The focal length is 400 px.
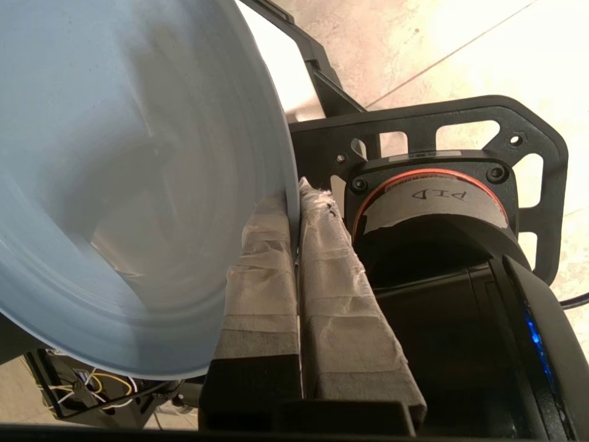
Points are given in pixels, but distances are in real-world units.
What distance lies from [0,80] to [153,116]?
0.069m

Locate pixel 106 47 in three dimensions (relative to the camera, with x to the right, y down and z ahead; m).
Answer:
(-0.072, -0.066, 0.145)

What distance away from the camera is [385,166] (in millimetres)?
257

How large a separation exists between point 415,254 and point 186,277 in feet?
0.363

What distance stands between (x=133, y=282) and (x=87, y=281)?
0.079ft

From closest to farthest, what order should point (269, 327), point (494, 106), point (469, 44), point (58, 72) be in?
point (269, 327)
point (58, 72)
point (494, 106)
point (469, 44)

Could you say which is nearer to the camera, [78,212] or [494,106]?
[78,212]

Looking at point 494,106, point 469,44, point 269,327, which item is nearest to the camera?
point 269,327

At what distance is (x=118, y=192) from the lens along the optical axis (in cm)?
18.0

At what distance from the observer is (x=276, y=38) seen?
448 mm

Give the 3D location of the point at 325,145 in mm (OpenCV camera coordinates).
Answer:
(20, -50, 266)

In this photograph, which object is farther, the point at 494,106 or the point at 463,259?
the point at 494,106

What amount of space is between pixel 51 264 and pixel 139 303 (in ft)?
0.158

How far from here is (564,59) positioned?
2.044 feet

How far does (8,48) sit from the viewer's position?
0.151m

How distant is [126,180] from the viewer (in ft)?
0.580

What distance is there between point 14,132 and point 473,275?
8.20 inches

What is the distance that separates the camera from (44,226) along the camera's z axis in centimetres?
18.5

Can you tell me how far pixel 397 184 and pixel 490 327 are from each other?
113mm

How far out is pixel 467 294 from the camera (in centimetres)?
16.3

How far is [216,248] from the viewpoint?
17.2 cm

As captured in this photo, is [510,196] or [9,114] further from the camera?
[510,196]

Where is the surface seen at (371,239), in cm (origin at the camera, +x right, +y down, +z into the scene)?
(4.0, 1.0, 21.7)
